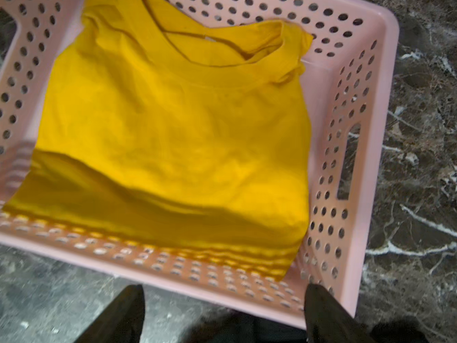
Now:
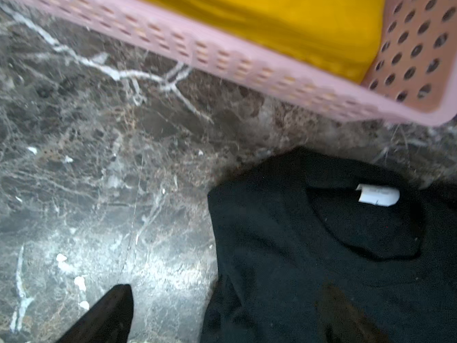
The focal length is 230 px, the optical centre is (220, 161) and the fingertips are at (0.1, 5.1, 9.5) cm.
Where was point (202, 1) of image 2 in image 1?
[167, 204]
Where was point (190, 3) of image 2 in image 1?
[158, 206]
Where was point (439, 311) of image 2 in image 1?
out of view
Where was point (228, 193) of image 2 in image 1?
out of view
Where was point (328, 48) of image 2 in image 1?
[267, 228]
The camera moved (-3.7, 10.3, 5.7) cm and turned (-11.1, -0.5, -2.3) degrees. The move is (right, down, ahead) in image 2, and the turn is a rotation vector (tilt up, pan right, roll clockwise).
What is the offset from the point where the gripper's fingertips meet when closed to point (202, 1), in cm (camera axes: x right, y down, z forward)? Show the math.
In image 1: (167, 204)
Lens distortion: small, but non-square pixels can throw off triangulation
Depth ≈ 17.1 cm
Right of the camera ≈ -1.4 cm
Down from the camera ≈ -11.1 cm
From the fingertips = (right, down, depth) − fingertips = (-1.4, -11.1, 17.1) − (0.1, 5.1, 9.5) = (-1.5, -16.2, 7.6) cm
Between the fingers? no
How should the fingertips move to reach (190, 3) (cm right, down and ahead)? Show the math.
In image 1: (158, 206)
Lens distortion: small, but non-square pixels can throw off triangulation
Depth ≈ 17.1 cm
Right of the camera ≈ -2.3 cm
Down from the camera ≈ -10.9 cm
From the fingertips = (right, down, depth) − fingertips = (-2.3, -10.9, 17.1) − (0.1, 5.1, 9.5) = (-2.4, -16.0, 7.6) cm
Between the fingers? no
